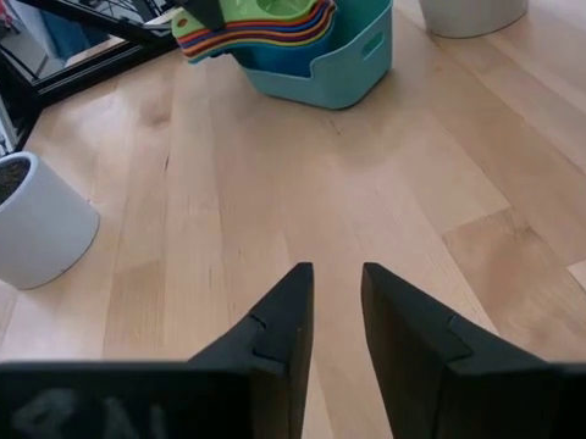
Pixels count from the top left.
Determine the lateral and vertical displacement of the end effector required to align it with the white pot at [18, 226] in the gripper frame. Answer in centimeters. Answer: 22.5 cm left and 5.3 cm down.
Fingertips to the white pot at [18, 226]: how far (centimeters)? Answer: 29.4 cm.
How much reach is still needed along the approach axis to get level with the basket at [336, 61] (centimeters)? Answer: 24.7 cm.
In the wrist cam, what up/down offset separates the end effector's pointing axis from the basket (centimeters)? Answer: 6.3 cm up.
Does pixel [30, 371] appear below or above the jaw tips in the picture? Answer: Below.
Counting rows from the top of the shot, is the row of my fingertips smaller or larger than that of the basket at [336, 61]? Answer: Larger.
